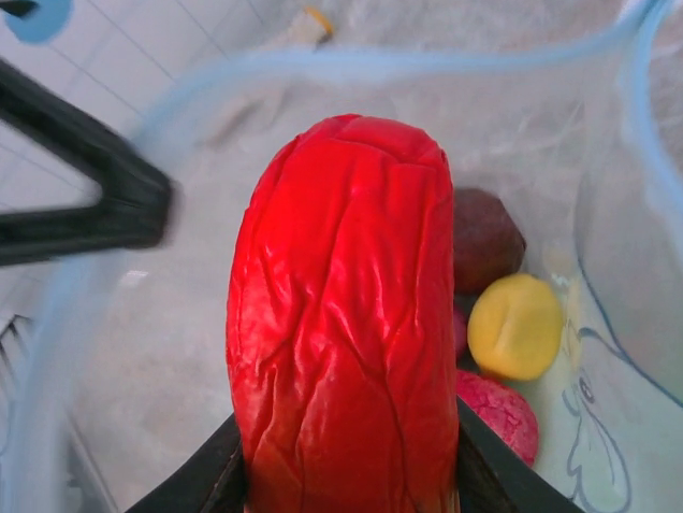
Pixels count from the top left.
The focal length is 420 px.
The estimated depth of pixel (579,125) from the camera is 33.4 cm.
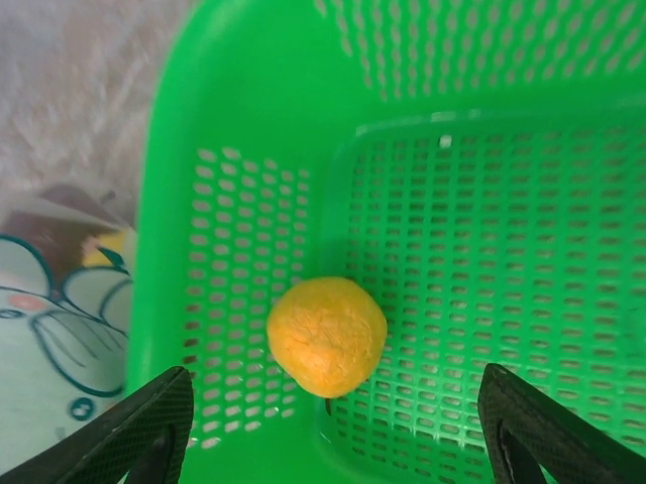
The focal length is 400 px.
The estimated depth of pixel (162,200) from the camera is 15.7 cm.
